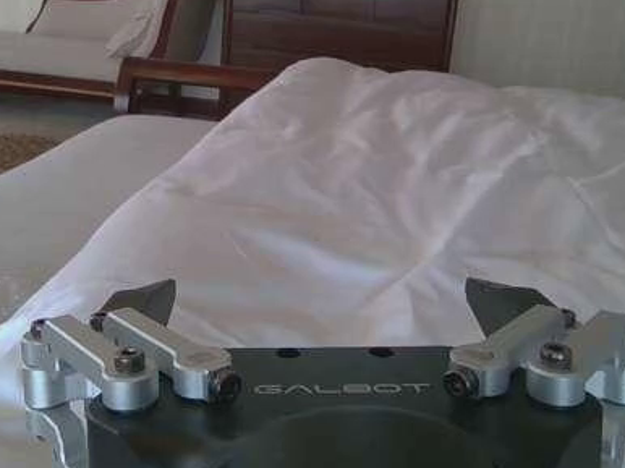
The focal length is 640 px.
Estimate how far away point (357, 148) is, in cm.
86.9
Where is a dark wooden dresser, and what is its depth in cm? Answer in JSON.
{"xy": [287, 15], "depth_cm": 318.3}
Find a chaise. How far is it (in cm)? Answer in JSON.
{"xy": [70, 52], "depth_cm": 320.7}
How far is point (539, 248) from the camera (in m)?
0.597
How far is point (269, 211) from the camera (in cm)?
59.8
